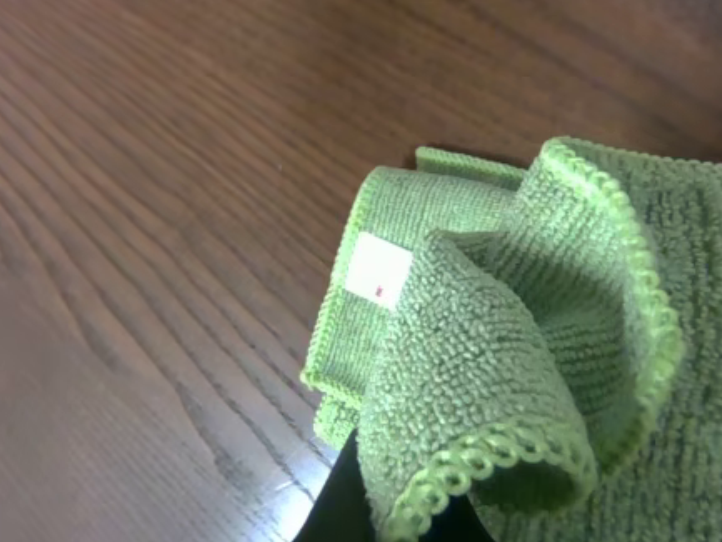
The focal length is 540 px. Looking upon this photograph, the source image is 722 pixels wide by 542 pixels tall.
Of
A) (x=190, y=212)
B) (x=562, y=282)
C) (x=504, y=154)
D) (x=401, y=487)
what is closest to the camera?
(x=401, y=487)

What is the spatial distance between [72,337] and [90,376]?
0.021 m

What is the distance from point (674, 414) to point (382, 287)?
3.76 inches

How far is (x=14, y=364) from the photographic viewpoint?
272 millimetres

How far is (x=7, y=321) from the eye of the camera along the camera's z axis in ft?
0.908

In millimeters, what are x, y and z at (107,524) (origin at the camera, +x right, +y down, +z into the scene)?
(-111, 111, 241)

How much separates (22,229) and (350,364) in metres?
0.200

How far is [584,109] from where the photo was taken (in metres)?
0.179

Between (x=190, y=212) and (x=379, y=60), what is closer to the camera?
(x=379, y=60)

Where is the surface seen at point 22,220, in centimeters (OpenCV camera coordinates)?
(-17.1, -2.5, 27.9)

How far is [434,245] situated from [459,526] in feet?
0.172

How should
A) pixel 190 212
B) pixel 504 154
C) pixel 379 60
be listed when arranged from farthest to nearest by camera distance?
pixel 190 212 > pixel 379 60 > pixel 504 154

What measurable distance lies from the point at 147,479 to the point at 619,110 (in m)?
0.235

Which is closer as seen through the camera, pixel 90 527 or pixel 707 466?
pixel 707 466

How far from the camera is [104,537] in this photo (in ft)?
0.792

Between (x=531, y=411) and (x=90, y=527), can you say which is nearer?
(x=531, y=411)

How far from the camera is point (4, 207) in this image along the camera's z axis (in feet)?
0.933

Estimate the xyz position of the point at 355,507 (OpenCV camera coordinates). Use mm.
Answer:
(-1, 29, 66)

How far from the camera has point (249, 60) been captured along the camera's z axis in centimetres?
23.3

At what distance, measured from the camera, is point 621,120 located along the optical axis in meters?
0.174

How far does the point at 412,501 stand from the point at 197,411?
0.604 ft

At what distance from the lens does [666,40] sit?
171mm

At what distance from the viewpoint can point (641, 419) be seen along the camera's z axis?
72 millimetres
